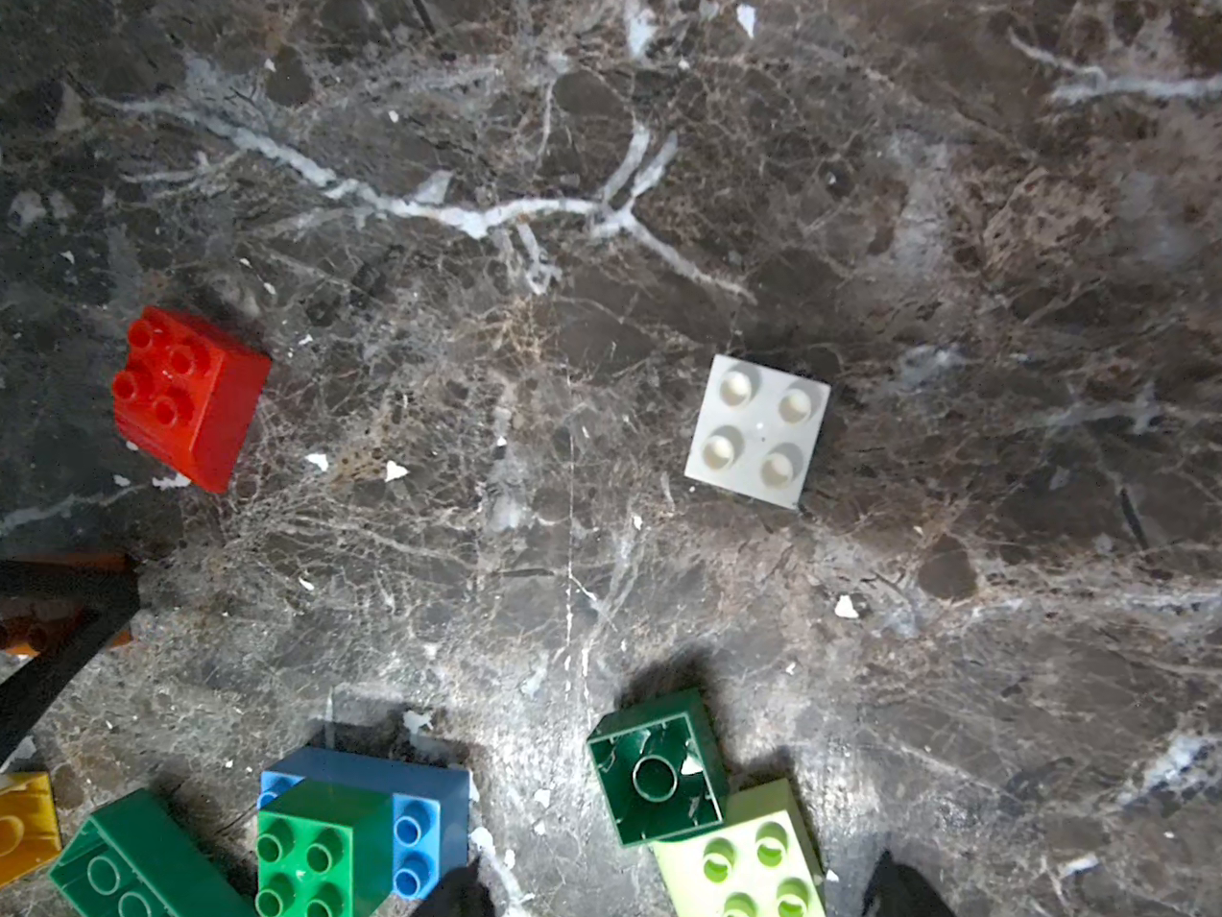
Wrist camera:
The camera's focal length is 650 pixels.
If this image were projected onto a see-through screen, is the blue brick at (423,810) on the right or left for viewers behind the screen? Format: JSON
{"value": "right"}
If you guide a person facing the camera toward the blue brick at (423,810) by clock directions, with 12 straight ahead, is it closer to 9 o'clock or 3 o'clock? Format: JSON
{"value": "3 o'clock"}
